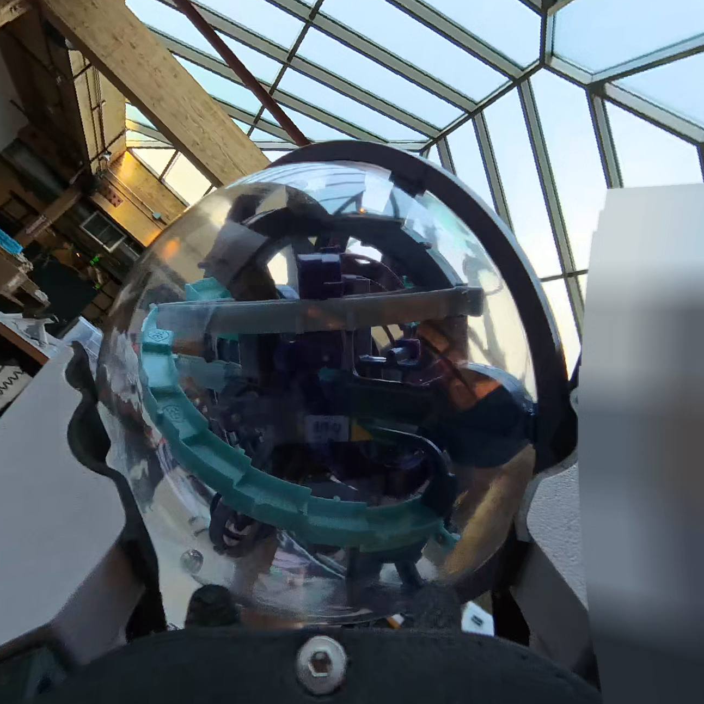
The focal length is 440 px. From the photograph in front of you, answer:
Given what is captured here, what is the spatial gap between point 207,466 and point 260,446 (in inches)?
0.55

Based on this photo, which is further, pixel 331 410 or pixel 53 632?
pixel 331 410

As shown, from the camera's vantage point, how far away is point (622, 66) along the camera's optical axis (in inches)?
170.64

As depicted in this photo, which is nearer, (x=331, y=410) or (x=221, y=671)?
(x=221, y=671)

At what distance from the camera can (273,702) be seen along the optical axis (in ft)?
0.15

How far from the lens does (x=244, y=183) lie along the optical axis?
12.5 cm

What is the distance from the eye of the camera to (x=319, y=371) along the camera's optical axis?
0.11m

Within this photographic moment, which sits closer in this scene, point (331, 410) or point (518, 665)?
point (518, 665)

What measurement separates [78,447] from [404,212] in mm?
95

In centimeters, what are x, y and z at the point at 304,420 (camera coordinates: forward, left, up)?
(11.3, 1.3, -1.8)

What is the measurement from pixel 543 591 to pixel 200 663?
48mm

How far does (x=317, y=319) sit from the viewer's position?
0.11 meters

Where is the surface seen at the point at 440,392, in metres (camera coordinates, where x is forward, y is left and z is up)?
(0.114, -0.022, -0.010)

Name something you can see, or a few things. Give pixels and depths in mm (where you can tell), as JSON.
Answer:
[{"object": "wooden beam", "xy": [128, 51], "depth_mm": 4005}, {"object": "maze ball", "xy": [320, 391], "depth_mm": 113}, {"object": "small shiny ball", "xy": [191, 559], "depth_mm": 121}, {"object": "glass skylight", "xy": [547, 6]}]

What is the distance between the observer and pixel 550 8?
14.350ft

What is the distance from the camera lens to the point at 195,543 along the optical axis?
0.394 ft

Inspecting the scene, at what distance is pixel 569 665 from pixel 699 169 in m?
5.59

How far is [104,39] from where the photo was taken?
3.92 meters
